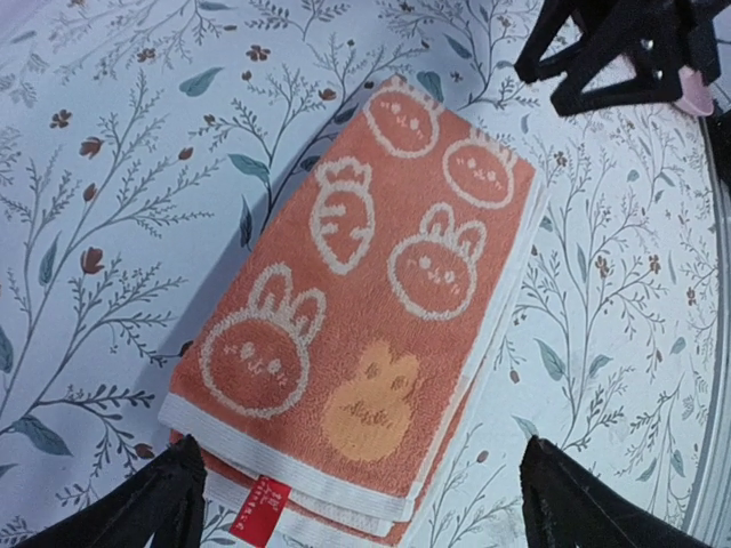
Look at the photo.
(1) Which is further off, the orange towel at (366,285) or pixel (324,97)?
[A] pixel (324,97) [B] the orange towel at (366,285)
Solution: A
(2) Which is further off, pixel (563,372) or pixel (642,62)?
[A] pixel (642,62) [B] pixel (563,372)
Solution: B
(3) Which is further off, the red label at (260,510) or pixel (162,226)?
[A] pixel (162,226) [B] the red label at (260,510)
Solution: A
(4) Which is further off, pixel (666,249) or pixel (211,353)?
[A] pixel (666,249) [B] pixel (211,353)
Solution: A
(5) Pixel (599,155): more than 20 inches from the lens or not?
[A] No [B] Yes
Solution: A
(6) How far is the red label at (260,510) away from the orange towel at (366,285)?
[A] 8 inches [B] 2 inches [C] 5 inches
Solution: C
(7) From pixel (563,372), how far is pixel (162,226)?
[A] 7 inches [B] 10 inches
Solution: B
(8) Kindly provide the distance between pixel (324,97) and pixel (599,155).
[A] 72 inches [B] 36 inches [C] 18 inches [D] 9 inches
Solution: D
